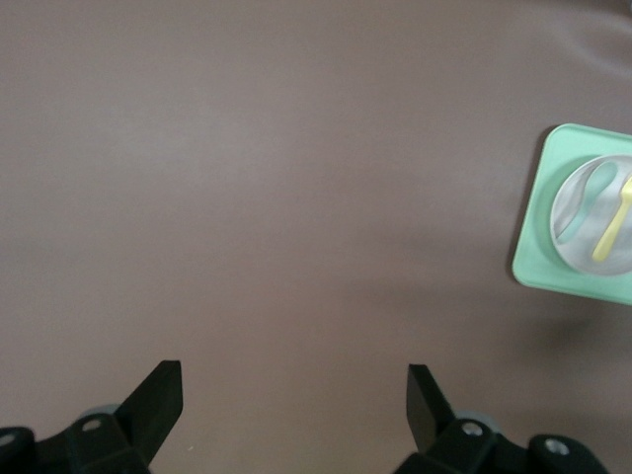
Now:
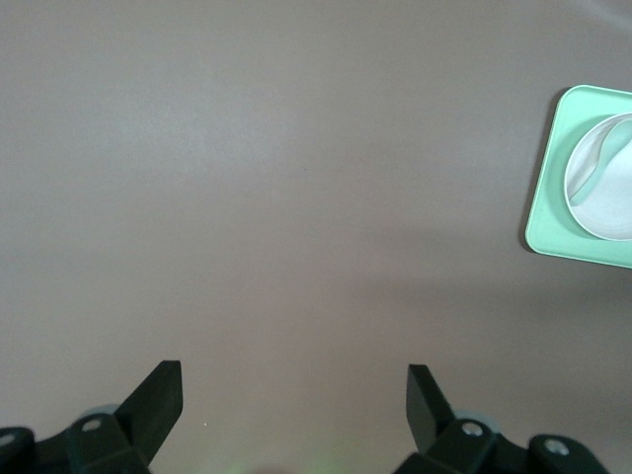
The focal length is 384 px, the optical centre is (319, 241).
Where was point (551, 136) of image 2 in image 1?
[538, 173]
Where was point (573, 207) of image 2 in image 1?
[559, 246]
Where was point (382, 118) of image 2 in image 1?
[375, 150]
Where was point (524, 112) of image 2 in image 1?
[514, 148]
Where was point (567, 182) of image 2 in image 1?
[553, 220]
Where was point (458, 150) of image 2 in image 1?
[449, 183]
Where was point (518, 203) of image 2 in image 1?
[506, 237]
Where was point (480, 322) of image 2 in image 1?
[466, 352]
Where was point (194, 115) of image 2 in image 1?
[190, 140]
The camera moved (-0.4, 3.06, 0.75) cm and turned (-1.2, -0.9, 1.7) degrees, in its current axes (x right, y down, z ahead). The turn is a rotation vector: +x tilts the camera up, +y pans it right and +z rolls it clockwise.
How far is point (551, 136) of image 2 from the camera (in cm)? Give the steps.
Match in image 1: (538, 173)
Lens distortion: small
With the camera's turn undone = (538, 173) rotated by (1.2, 0.9, -1.7) degrees = (545, 157)
Disparity in y = 157 - 136 = 21 px
Pixels from centre = 157 - 241 = -84 px
Depth = (focal length × move down - pixels from centre × move ahead) / disparity = (384 × 3.06 - (-84) × 0.75) / 21 = (1175.04 - (-63)) / 21 = 1238.04 / 21 = 59.0 cm
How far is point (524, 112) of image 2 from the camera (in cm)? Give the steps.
Match in image 1: (514, 148)
Lens distortion: small
With the camera's turn undone = (514, 148) rotated by (1.2, 0.9, -1.7) degrees = (520, 133)
Disparity in y = 133 - 112 = 21 px
Pixels from centre = 133 - 241 = -108 px
Depth = (focal length × move down - pixels from centre × move ahead) / disparity = (384 × 3.06 - (-108) × 0.75) / 21 = (1175.04 - (-81)) / 21 = 1256.04 / 21 = 59.8 cm
